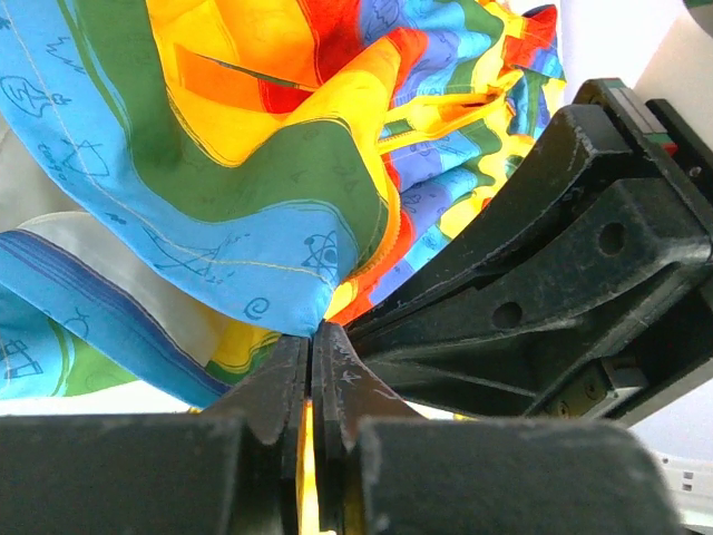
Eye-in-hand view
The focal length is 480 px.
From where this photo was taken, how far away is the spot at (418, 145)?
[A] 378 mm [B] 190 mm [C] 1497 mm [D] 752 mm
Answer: [A] 378 mm
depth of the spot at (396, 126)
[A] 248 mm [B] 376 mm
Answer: [B] 376 mm
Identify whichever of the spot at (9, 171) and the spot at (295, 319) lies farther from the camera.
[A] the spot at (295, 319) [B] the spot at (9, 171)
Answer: [B] the spot at (9, 171)
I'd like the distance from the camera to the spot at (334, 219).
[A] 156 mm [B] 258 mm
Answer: [A] 156 mm
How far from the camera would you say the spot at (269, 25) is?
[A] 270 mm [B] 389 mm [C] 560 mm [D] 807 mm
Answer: [A] 270 mm
